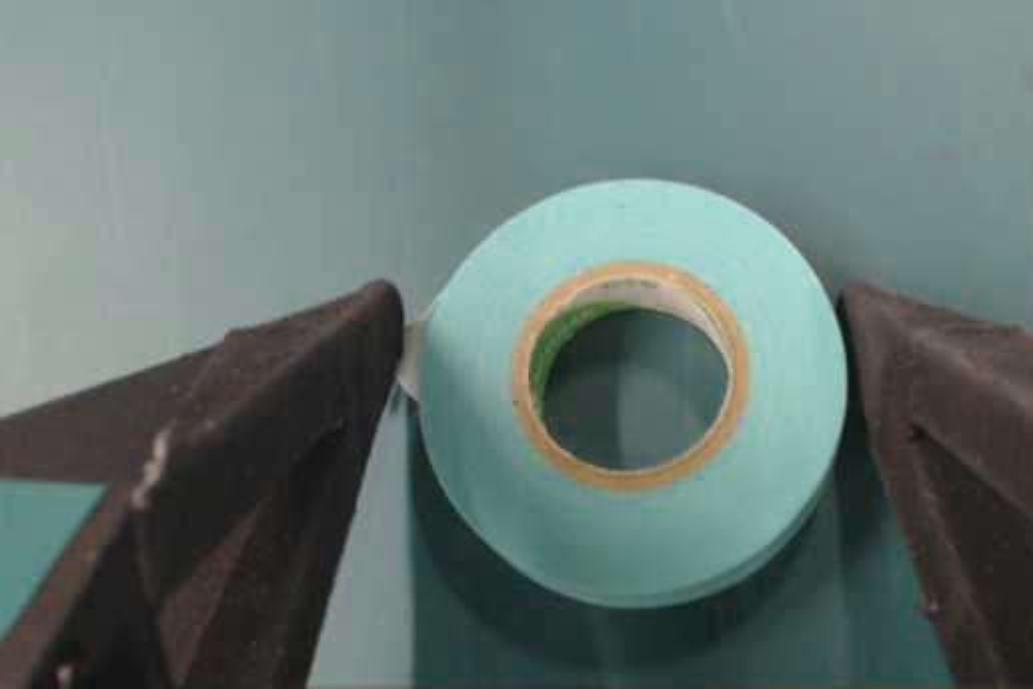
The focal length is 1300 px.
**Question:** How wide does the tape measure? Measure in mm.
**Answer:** 53 millimeters

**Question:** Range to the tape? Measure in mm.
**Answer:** 154 millimeters

